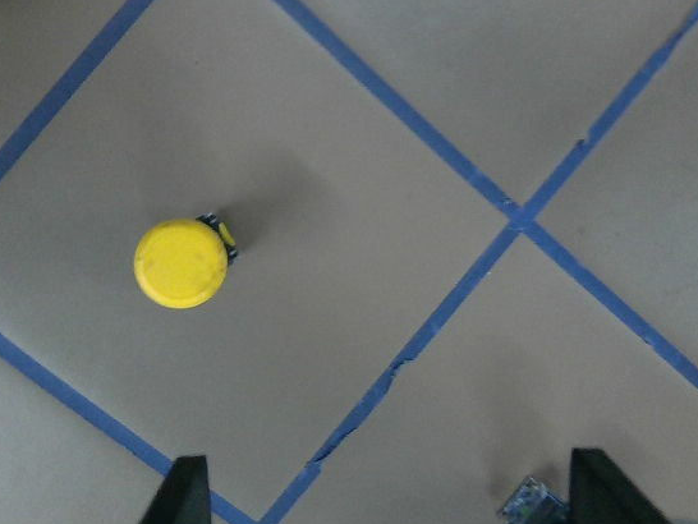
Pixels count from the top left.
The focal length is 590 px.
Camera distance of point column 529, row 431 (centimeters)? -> 35.9 cm.
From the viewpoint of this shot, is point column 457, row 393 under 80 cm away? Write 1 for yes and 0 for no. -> 1
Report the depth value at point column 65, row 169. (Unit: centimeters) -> 31.8 cm.
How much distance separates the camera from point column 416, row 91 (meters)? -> 0.337 m.
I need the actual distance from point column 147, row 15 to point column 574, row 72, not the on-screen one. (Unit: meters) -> 0.243 m.
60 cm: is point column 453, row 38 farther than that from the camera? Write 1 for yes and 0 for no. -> 0
